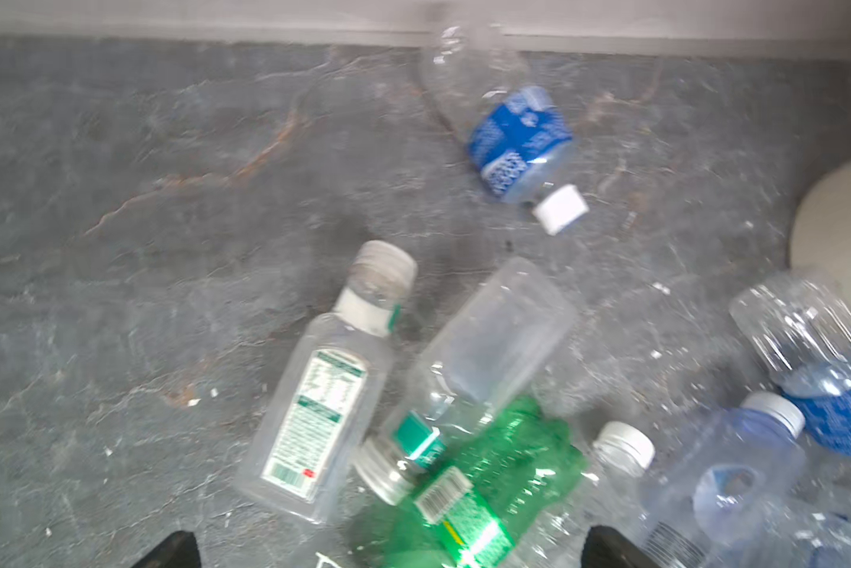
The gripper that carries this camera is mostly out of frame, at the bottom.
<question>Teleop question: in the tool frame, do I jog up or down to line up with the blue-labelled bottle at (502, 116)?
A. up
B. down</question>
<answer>A. up</answer>
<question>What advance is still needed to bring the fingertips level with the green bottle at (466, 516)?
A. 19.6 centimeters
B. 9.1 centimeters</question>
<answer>B. 9.1 centimeters</answer>
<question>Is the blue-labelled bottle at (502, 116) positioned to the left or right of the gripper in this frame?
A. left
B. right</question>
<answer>B. right</answer>
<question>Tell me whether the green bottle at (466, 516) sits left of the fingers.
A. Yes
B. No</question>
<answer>B. No</answer>
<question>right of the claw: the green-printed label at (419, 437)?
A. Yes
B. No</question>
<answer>A. Yes</answer>
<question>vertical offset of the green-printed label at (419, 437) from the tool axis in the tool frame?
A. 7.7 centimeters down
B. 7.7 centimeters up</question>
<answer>A. 7.7 centimeters down</answer>
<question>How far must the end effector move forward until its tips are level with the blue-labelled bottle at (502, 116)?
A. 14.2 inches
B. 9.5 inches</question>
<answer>B. 9.5 inches</answer>
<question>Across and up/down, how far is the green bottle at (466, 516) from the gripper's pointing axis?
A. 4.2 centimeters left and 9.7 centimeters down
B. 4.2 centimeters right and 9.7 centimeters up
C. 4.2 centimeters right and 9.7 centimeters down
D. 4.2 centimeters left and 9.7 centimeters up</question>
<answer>C. 4.2 centimeters right and 9.7 centimeters down</answer>
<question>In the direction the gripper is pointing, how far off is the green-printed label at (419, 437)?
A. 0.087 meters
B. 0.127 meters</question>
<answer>B. 0.127 meters</answer>
